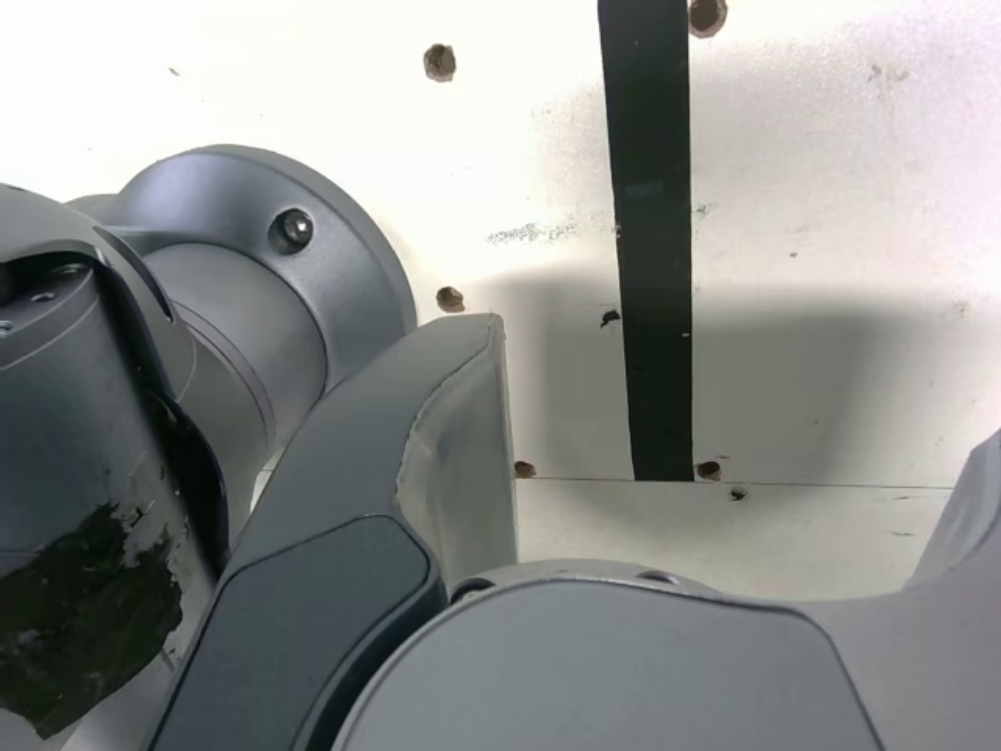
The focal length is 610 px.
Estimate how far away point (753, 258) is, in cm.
16.5
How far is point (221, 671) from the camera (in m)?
0.060
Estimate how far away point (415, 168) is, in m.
0.171
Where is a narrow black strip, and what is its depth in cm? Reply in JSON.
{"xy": [645, 32], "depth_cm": 14.2}
